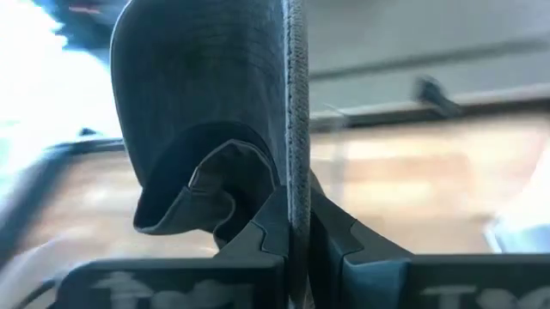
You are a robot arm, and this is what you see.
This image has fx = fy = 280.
> How far is the spot at pixel (339, 253) from where the picture was taken, in centimetres? Answer in JSON.
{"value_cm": 6.1}
> Check the photo: how much farther is the spot at pixel (442, 67) than the crown located at (176, 211), in centimetres? Answer in JSON.
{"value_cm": 26.5}
> Could you figure out which of the spot at pixel (300, 172) and the spot at pixel (394, 15) is farther away? Answer in JSON.
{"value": "spot at pixel (394, 15)"}
> What's the distance between the crown located at (176, 211) and the spot at pixel (445, 117), in centimetres? Answer in JSON.
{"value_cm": 38.8}
> how far behind the spot at pixel (505, 231), depth-wise, is the spot at pixel (445, 117), in centimetres? Answer in JSON.
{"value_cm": 10.3}
> Distance of the spot at pixel (433, 70) from the lens, in centimetres? Answer in JSON.
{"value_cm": 44.9}
